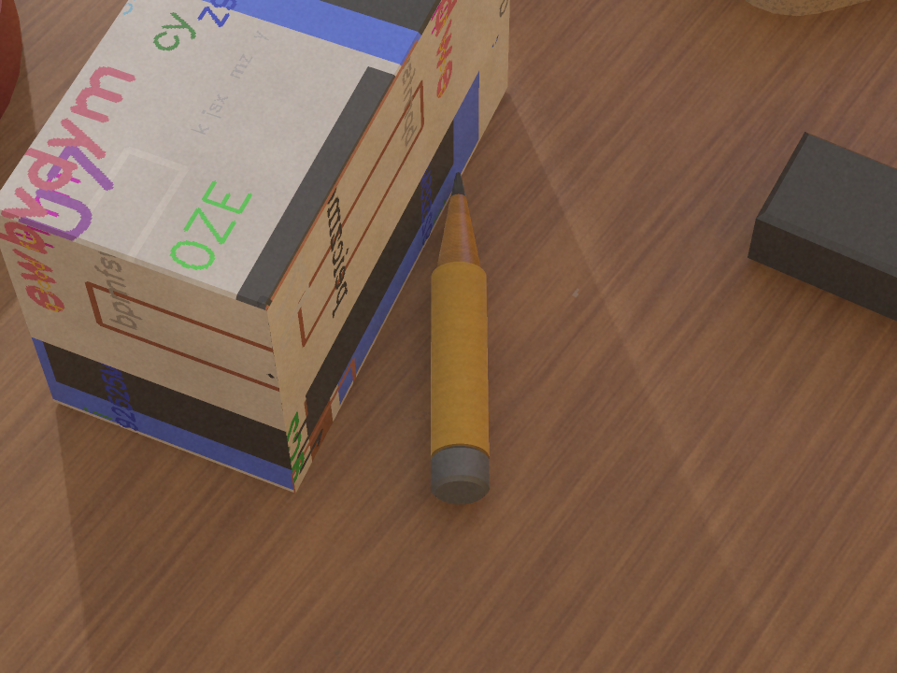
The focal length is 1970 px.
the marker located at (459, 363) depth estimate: 0.447 m
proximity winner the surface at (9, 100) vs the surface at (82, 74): The surface at (82, 74)
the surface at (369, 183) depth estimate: 0.417 m
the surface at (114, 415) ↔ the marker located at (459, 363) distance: 0.080 m
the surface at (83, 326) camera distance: 0.418 m
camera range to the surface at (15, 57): 0.506 m
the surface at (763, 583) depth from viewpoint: 0.432 m
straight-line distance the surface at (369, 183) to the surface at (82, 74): 0.064 m
